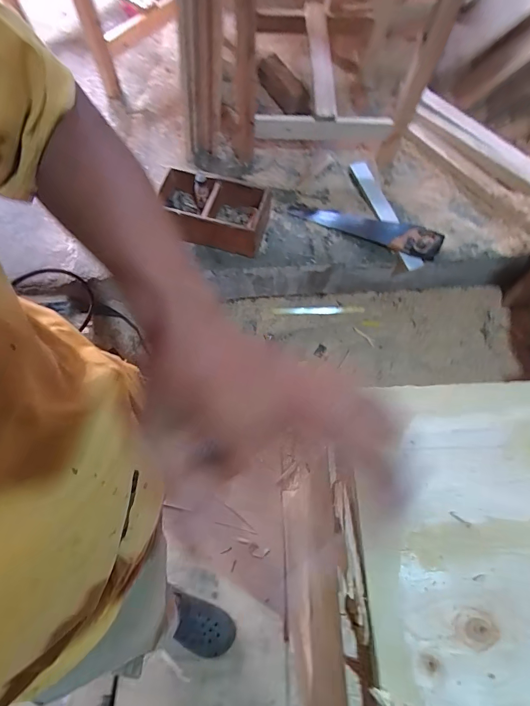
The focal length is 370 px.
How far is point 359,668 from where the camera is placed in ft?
0.632

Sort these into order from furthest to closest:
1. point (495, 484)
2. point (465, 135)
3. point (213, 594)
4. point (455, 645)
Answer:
point (465, 135), point (213, 594), point (495, 484), point (455, 645)

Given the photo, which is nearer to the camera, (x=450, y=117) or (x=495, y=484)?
(x=495, y=484)

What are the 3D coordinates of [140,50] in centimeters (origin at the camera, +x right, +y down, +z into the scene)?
(-53.6, -130.8, 159.9)

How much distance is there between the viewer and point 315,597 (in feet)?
3.527

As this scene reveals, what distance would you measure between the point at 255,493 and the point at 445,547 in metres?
1.064

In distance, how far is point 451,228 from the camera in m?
1.244

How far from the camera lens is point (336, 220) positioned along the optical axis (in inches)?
47.78

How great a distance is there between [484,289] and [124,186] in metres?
1.414

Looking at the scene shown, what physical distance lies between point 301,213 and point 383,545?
118.3cm

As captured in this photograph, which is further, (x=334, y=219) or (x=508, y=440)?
(x=334, y=219)

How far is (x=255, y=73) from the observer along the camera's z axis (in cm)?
150.2

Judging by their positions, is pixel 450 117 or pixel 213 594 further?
pixel 450 117

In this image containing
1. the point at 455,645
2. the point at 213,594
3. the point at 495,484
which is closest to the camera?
the point at 455,645

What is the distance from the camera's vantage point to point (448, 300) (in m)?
1.425

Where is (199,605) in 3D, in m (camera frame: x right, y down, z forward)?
(-0.188, 0.720, 1.053)

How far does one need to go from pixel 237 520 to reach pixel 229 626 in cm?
27.4

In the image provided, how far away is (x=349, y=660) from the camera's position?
0.196 meters

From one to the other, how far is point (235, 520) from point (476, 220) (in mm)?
1257

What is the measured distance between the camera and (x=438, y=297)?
142.7 centimetres

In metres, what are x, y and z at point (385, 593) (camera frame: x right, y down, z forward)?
(0.063, 0.127, 0.195)

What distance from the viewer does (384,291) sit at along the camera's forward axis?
1450mm

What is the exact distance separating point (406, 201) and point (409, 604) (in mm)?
1333
